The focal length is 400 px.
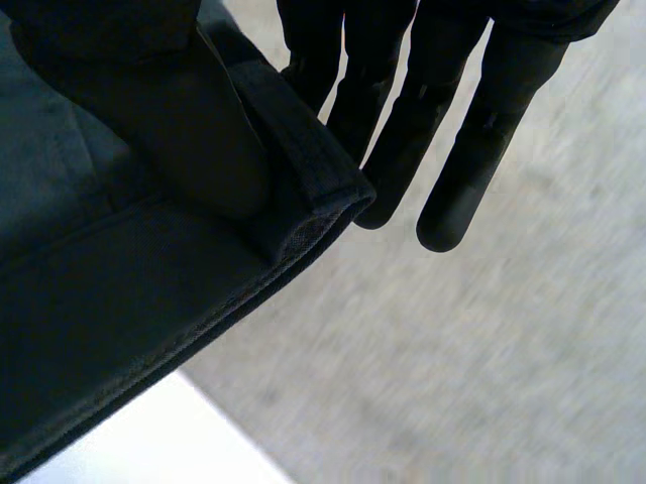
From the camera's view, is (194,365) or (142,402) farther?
(194,365)

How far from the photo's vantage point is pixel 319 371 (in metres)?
0.585

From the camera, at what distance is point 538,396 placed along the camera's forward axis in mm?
536

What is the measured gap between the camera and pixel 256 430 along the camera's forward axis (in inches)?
23.41

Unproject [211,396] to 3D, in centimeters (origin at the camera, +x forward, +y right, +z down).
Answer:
(60.9, -16.6, 24.3)

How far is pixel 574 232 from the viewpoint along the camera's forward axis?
0.542 metres

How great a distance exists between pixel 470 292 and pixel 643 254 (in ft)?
0.754

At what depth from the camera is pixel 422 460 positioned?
55.4 centimetres

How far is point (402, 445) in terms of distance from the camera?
1.837 feet

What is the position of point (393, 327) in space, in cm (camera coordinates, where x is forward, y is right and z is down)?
(57.2, 10.6, 12.7)

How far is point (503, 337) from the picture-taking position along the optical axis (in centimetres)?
54.8

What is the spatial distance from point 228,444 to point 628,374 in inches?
21.51

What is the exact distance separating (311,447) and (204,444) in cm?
15.8

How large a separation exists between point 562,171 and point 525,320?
0.213m

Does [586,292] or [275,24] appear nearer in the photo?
[586,292]

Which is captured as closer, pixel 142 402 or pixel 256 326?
pixel 142 402

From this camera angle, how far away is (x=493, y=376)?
54.7cm
